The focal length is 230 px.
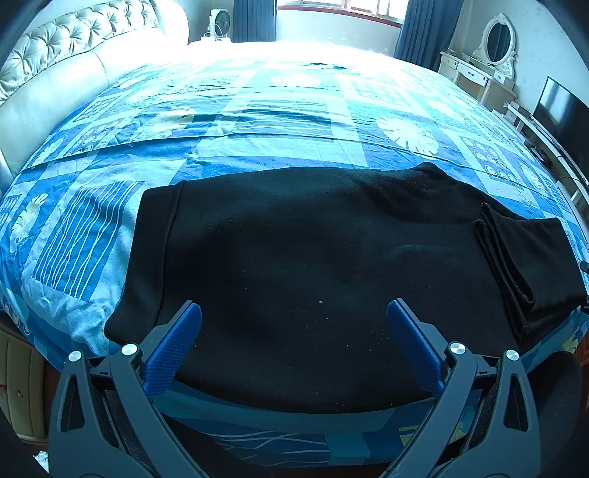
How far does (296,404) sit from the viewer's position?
4.08 inches

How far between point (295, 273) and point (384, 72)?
35.02 inches

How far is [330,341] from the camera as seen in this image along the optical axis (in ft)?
0.405

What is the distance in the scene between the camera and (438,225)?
7.29 inches

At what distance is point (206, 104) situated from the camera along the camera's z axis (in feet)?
1.169

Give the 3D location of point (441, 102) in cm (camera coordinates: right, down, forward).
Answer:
(47.7, -43.9, 52.3)

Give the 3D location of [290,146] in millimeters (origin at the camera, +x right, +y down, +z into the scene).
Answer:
(-5, -113, 265)

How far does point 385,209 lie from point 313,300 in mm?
104

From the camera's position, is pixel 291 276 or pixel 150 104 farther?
pixel 150 104

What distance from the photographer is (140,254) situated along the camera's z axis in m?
0.144

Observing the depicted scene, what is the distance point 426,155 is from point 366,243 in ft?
0.764

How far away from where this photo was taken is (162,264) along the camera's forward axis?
141mm

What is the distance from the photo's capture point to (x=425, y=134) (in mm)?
335

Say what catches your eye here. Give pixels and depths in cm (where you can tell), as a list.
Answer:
- fan (218, 22)
- blue patterned bedspread (279, 121): 30.7 cm
- cream tufted headboard (74, 55)
- television (559, 110)
- mirror (486, 59)

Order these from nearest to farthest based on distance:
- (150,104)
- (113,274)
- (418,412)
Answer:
(418,412), (113,274), (150,104)

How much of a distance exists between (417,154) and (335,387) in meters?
0.315

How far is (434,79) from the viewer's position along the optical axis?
2.674 ft

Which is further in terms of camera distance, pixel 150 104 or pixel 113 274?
pixel 150 104
